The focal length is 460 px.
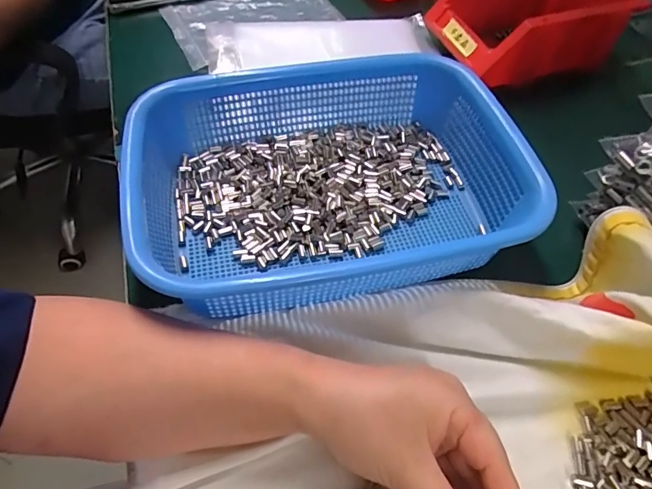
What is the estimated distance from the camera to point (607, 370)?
0.317m

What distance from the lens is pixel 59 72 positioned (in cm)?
78.4

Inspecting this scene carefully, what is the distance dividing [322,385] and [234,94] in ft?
0.837

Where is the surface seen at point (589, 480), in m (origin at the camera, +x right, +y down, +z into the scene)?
(0.158, 0.141, 0.279)

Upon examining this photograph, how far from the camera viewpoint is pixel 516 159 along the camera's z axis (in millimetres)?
337

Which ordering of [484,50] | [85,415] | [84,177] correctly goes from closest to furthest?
1. [85,415]
2. [484,50]
3. [84,177]

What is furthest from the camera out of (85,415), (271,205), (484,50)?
(484,50)

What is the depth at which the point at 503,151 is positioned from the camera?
35.2 centimetres

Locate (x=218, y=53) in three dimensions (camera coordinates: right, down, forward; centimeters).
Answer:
(-11.5, -20.4, 48.7)

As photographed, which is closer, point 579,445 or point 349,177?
point 579,445

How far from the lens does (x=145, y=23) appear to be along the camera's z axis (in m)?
0.569

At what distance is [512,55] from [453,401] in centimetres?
35.9

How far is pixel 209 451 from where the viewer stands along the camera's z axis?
0.278 m

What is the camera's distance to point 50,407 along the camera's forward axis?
24.2 centimetres

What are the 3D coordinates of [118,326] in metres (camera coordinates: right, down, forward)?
(-0.117, 0.046, 0.262)

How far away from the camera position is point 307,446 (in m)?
0.284

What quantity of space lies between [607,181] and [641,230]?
6.7 cm

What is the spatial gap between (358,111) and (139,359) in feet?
0.945

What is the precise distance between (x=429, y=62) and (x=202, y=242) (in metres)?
0.250

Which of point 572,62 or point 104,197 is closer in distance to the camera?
point 572,62

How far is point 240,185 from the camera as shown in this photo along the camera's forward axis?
38.3cm

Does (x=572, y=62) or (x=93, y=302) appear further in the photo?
(x=572, y=62)
